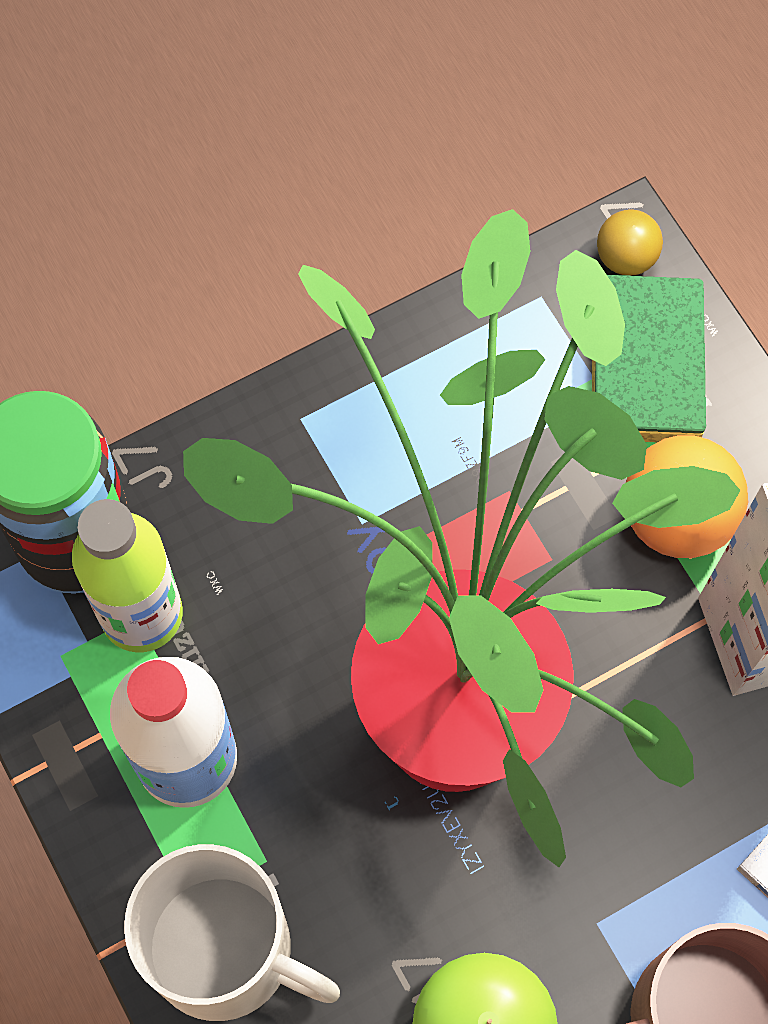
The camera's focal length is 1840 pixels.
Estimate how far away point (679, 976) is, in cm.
106.2
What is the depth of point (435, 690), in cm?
101.0
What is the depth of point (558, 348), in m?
1.202
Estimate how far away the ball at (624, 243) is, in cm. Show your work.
Actual span ≈ 4.2 cm
Edge pixels: (597, 243), (662, 243)
Span in pixels = 662 − 597 = 65 px
Depth = focal length × actual span ÷ span in pixels = 1840 × 4.2 ÷ 65 = 118.9 cm
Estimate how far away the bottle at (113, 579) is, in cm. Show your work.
Actual span ≈ 4.9 cm
Edge pixels: (83, 590), (167, 560)
Span in pixels = √((167 − 83)² + (590 − 560)²) = 89 px
Depth = focal length × actual span ÷ span in pixels = 1840 × 4.9 ÷ 89 = 101.3 cm
